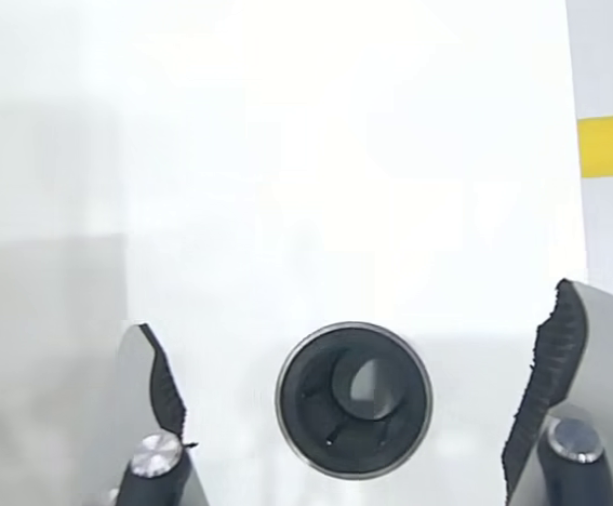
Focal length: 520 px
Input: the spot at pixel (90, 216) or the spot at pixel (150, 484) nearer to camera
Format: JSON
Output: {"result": "spot at pixel (150, 484)"}
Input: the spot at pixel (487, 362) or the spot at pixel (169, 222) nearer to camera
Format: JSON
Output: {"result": "spot at pixel (487, 362)"}
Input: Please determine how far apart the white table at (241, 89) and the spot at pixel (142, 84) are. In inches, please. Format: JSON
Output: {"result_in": 2.0}
